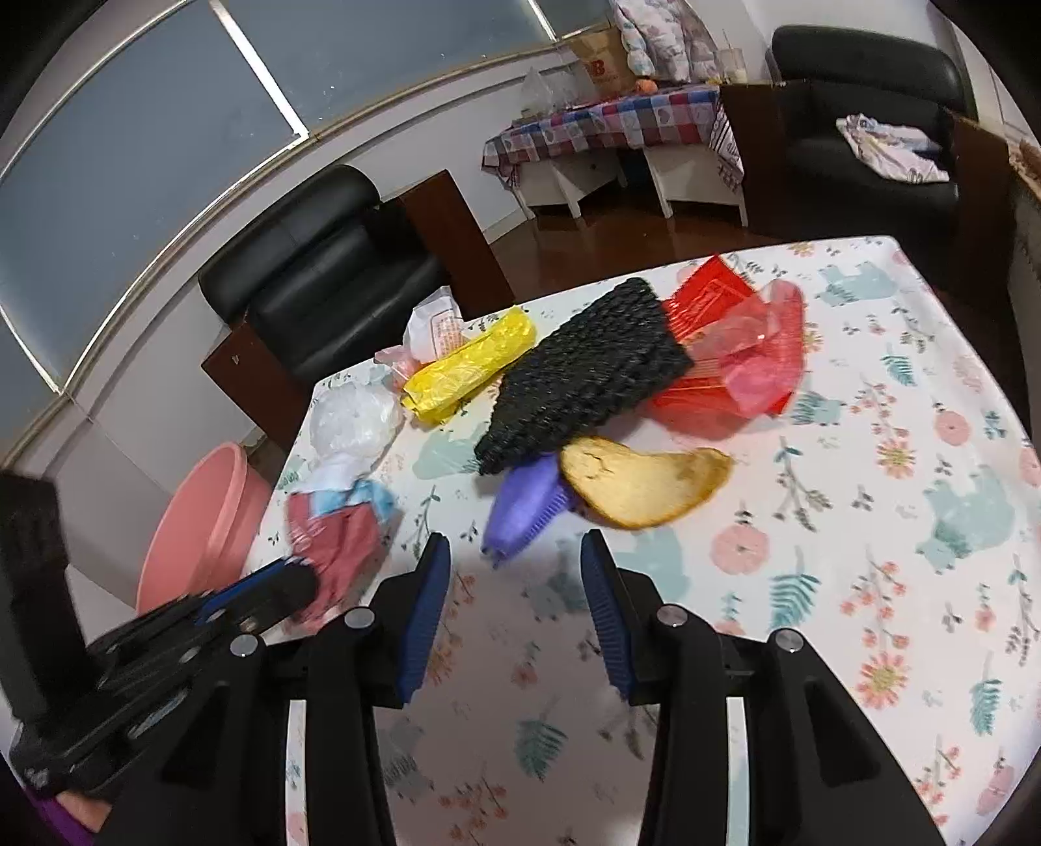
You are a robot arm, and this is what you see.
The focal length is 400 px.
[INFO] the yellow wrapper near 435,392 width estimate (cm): 2.7
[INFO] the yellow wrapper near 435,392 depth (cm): 23.2
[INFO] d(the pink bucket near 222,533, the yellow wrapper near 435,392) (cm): 19.9
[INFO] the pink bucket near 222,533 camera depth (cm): 23.5
